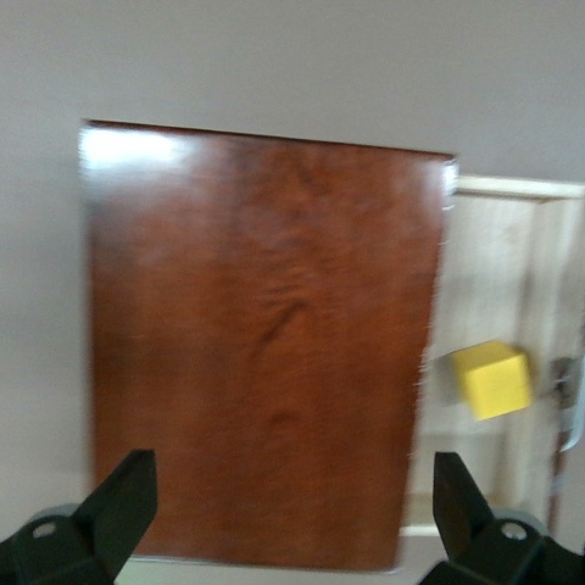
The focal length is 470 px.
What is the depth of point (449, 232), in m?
0.439
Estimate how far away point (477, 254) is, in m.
0.442
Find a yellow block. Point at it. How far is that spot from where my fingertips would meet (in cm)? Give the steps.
Where the fingertips would meet: pixel (294, 476), depth ≈ 16.4 cm
Yellow block: pixel (491, 379), depth ≈ 41.1 cm
Forward = object depth - fingertip depth = 41.1 - 16.4 = 24.7 cm
Right of the fingertips ≈ 15.6 cm
Down from the fingertips ≈ 0.9 cm
Straight-line distance = √(forward² + right² + down²) = √(24.7² + 15.6² + 0.9²) = 29.2 cm
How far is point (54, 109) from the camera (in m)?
0.518
